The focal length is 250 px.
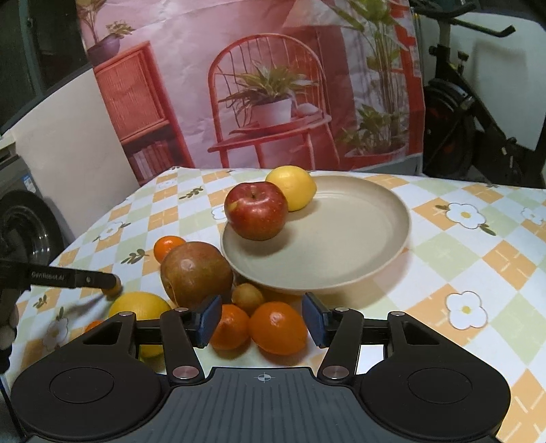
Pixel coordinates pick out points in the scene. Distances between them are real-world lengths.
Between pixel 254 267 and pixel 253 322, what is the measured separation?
0.283ft

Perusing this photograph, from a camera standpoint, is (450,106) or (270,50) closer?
(270,50)

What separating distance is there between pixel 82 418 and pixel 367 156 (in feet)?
3.73

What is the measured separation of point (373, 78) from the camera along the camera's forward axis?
0.79m

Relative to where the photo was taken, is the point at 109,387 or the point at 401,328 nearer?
the point at 109,387

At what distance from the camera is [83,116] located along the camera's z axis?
86.7 cm

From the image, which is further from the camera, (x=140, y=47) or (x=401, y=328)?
(x=140, y=47)

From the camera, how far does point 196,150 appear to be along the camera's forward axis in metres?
0.82

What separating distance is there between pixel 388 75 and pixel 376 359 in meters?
1.08

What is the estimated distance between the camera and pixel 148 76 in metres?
0.64

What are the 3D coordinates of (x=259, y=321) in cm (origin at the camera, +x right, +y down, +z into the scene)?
(-0.1, 5.7, 16.9)

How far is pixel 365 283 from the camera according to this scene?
0.680 feet

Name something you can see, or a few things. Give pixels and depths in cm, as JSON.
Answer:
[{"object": "yellow lemon", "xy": [292, 187], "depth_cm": 28.7}, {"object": "red apple", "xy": [256, 215], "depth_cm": 24.7}, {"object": "shallow beige plate", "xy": [382, 239], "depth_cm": 23.7}]

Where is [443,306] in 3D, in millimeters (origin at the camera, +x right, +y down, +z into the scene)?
(148, 55, 162)

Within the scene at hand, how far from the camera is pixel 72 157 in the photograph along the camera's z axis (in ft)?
3.12

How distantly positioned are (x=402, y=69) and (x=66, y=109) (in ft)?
4.96

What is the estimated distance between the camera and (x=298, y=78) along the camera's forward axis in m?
0.75

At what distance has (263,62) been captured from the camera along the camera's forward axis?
70.0 centimetres
